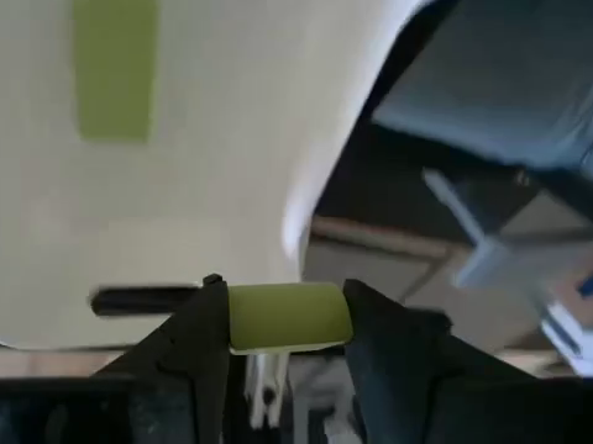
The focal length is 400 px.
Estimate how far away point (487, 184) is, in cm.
64.1
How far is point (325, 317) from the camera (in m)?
0.097
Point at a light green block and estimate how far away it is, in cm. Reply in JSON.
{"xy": [289, 316], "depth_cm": 9.8}
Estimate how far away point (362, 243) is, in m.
1.646
